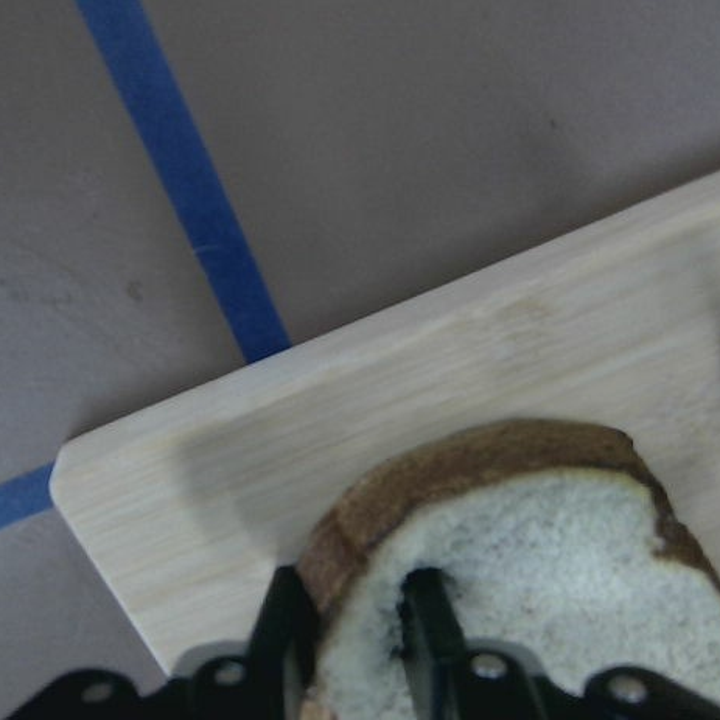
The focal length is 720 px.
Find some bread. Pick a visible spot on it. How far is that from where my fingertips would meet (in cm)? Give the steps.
Where the fingertips would meet: pixel (350, 612), depth ≈ 16.0 cm
Bread: pixel (560, 545), depth ≈ 13.7 cm
Forward = object depth - fingertip depth = 13.7 - 16.0 = -2.3 cm
Right of the fingertips ≈ 3.8 cm
Down from the fingertips ≈ -2.1 cm
Distance = √(forward² + right² + down²) = √((-2.3)² + 3.8² + (-2.1)²) = 4.9 cm
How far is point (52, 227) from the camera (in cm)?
13.3
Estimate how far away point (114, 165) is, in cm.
13.0
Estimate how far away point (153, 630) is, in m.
0.153
